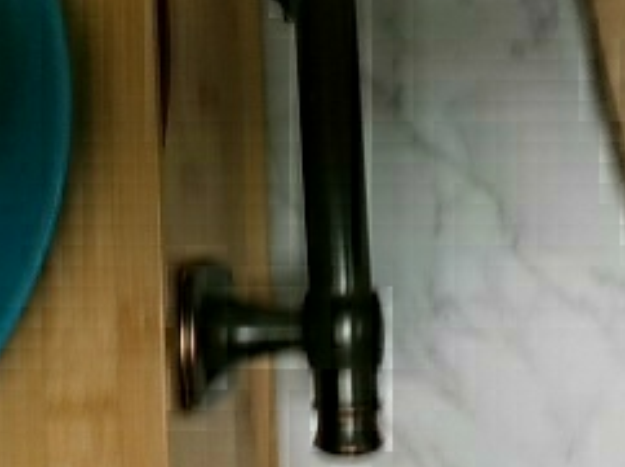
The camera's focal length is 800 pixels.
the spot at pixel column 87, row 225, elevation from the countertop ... 135 millimetres
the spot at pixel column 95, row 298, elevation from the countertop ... 134 millimetres
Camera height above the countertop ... 353 millimetres
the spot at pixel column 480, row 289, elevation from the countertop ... 0 millimetres
